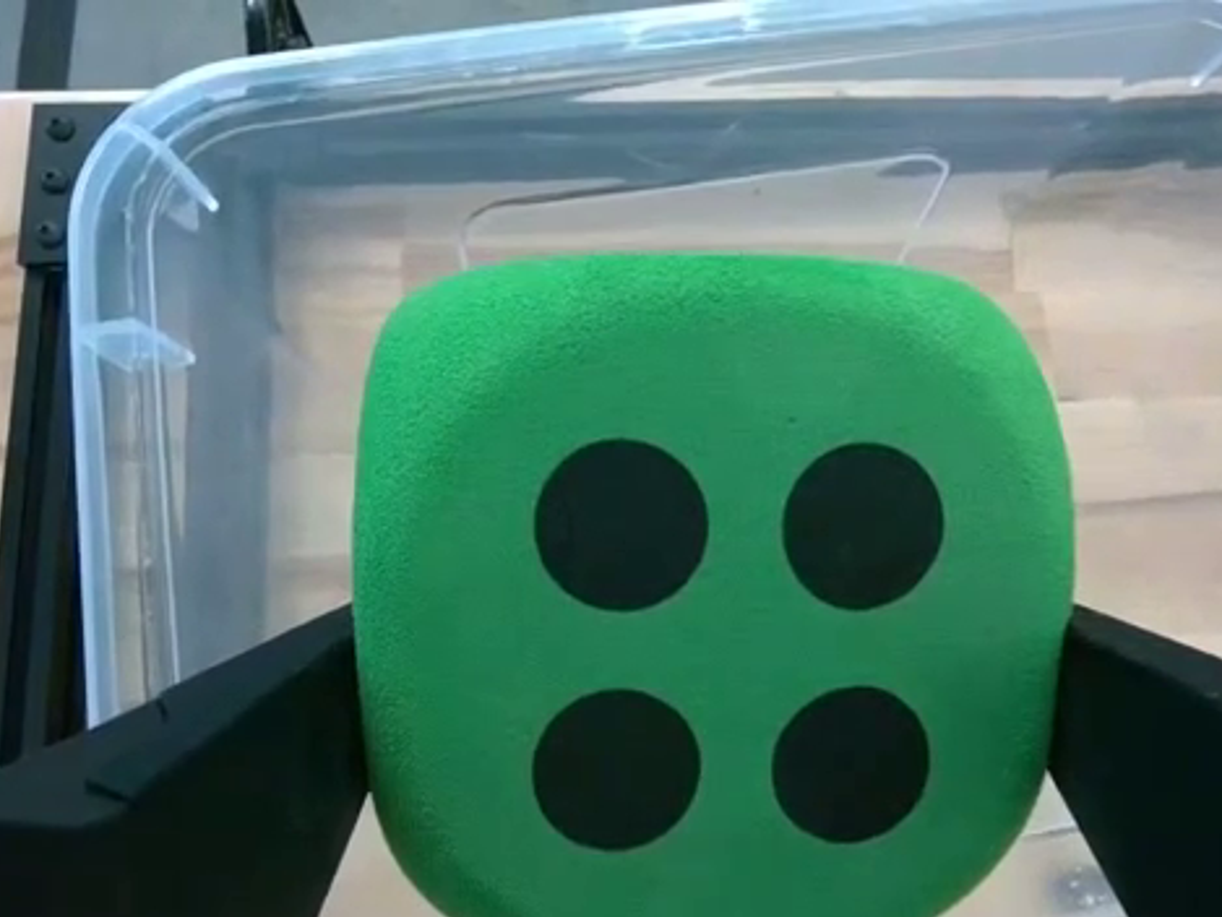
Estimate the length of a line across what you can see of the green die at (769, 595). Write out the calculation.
Physical span ≈ 7.5 cm
Endpoints: (355, 595), (1072, 595)
Span in pixels = 1072 - 355 = 717 px
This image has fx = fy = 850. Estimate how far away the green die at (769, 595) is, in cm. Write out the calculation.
Depth = focal length × physical span / span in pixels = 850 × 7.5 / 717 = 8.9 cm
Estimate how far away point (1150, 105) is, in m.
0.333
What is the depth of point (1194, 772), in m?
0.076
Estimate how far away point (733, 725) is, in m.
0.087
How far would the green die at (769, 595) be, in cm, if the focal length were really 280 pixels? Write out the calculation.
Depth = focal length × physical span / span in pixels = 280 × 7.5 / 717 = 2.9 cm
